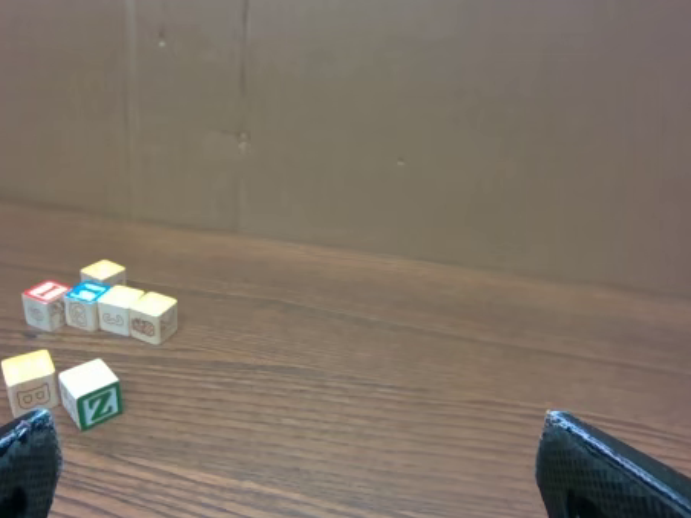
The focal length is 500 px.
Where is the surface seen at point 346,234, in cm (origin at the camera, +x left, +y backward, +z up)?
(0.1, -62.9, 3.1)

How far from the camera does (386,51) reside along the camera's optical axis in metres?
0.540

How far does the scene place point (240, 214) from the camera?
62.8 cm

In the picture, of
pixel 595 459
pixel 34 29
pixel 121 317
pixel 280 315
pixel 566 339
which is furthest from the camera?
pixel 34 29

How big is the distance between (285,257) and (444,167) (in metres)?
0.213

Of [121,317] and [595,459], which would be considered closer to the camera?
[595,459]

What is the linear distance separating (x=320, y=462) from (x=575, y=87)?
459mm

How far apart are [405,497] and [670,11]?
1.688 ft

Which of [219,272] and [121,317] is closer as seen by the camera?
[121,317]

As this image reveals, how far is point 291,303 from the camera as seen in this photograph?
0.500 m

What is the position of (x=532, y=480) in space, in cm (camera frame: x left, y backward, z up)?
(-12.1, -33.8, -14.5)

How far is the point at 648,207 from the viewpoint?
1.932 ft

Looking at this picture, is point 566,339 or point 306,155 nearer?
point 566,339

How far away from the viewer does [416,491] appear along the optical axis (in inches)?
12.37

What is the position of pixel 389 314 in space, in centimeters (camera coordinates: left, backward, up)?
(-4.2, -50.7, -5.5)

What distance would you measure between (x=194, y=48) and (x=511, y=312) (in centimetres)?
45.8

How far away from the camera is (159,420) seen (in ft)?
1.090

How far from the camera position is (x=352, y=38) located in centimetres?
53.8

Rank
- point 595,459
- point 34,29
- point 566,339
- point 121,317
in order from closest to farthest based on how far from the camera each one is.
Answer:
point 595,459, point 121,317, point 566,339, point 34,29

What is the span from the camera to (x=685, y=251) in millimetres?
607

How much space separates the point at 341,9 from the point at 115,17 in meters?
0.261

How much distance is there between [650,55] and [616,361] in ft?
1.005

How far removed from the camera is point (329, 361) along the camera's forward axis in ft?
1.382
